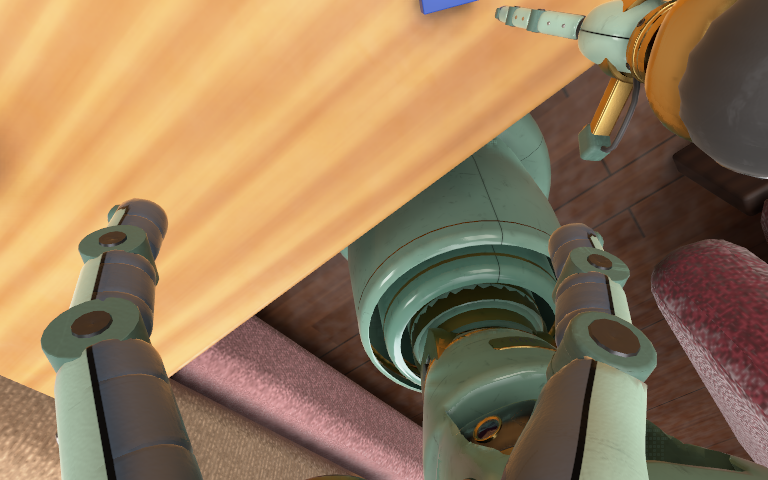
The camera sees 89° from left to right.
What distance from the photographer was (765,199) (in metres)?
0.74

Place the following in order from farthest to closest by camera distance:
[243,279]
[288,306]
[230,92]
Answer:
[288,306]
[243,279]
[230,92]

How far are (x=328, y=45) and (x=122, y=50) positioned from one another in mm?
170

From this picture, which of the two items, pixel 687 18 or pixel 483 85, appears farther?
pixel 483 85

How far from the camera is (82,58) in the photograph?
32.7 centimetres

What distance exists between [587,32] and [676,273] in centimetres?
69.2

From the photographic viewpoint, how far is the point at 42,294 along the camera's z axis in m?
0.47

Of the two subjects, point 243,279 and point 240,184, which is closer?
point 240,184

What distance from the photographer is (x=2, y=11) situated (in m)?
0.31

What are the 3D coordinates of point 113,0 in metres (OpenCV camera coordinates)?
(-0.210, -0.186, 0.305)

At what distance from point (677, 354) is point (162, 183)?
1.61m

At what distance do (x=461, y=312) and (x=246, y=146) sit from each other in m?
0.29

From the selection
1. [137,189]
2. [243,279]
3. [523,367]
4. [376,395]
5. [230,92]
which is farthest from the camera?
[376,395]

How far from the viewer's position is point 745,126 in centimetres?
12.4

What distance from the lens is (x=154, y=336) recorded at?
0.51 m

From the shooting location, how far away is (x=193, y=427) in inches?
31.21

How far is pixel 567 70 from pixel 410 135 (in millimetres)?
149

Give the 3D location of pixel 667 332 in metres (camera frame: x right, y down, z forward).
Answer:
(0.920, 0.300, 1.276)

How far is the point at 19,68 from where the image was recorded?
32.9cm

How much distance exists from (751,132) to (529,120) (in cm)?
62.6

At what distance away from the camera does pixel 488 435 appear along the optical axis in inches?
10.78

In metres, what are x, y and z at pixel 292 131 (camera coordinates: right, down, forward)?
(-0.086, -0.102, 0.368)

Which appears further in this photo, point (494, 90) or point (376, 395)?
point (376, 395)
